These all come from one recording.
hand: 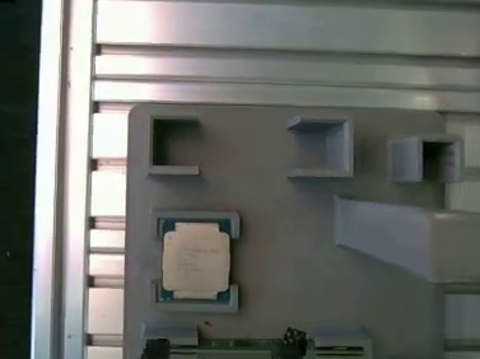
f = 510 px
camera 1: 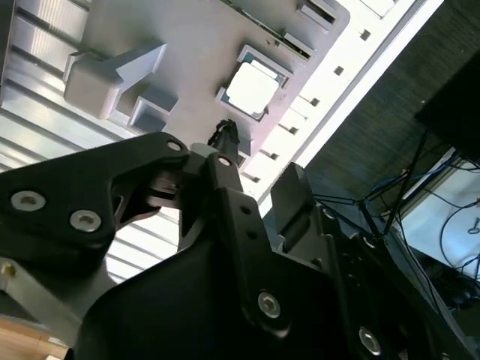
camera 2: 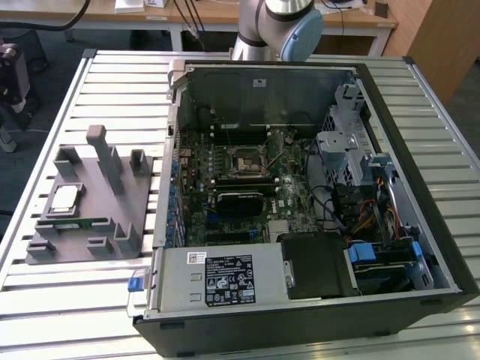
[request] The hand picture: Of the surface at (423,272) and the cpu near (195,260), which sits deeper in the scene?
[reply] the cpu near (195,260)
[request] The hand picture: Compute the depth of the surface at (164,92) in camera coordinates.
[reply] 34.4 cm
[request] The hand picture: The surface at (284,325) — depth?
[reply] 34.8 cm
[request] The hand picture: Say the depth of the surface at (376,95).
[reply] 36.1 cm
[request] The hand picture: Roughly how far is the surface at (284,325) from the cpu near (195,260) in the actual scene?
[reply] 7.8 cm
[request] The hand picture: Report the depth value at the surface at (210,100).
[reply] 34.8 cm
